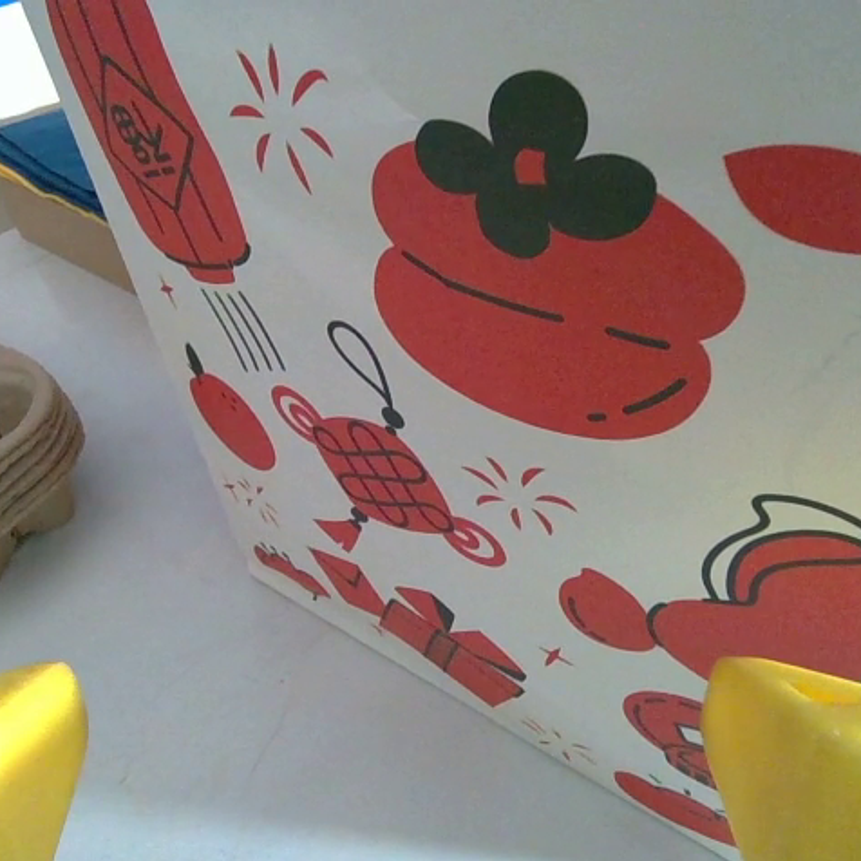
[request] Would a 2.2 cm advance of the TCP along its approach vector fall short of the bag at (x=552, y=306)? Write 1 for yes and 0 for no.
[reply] 1
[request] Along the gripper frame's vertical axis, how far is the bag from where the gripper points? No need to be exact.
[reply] 4 cm up
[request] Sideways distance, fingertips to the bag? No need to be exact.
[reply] 3 cm right
